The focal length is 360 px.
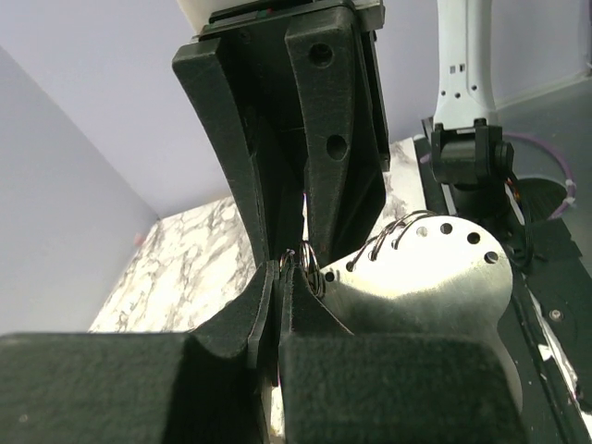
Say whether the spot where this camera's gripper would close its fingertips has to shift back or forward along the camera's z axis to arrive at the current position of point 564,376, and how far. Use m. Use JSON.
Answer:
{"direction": "forward", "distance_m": 0.185}

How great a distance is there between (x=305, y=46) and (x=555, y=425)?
37.7cm

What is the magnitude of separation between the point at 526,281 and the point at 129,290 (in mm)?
748

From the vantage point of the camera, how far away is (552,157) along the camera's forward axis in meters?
0.531

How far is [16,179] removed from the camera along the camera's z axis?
0.703m

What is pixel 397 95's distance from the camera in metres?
0.724

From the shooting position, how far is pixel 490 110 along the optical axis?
405mm

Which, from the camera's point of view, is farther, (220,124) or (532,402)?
(532,402)

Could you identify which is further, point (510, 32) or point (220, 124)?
point (510, 32)

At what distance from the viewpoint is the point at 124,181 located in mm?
952

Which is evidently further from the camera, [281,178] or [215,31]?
[281,178]

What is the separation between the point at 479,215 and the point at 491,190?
4.2cm

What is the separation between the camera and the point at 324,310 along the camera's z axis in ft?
0.317

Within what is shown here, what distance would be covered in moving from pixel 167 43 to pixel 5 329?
605 millimetres

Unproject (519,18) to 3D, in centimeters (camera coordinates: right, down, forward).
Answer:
(36.5, -34.6, 59.4)

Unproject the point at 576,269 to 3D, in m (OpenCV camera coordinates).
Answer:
(0.308, 0.048, 0.397)

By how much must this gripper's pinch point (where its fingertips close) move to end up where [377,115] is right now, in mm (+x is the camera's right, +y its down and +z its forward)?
(43, -70, 17)

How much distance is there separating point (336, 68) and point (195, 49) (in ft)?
0.176

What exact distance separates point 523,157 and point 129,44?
751mm

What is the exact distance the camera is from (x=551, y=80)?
65.2 cm

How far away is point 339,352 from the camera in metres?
0.034

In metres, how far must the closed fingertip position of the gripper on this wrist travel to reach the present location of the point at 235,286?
0.513

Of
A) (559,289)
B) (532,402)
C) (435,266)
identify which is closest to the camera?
(435,266)

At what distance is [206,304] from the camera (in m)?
0.643

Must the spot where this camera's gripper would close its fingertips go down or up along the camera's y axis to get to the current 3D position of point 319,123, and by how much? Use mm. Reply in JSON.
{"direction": "up", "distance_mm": 57}

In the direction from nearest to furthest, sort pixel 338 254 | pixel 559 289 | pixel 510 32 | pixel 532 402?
pixel 338 254, pixel 532 402, pixel 559 289, pixel 510 32

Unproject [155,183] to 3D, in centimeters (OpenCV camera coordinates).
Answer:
(-37.8, -11.3, 95.4)
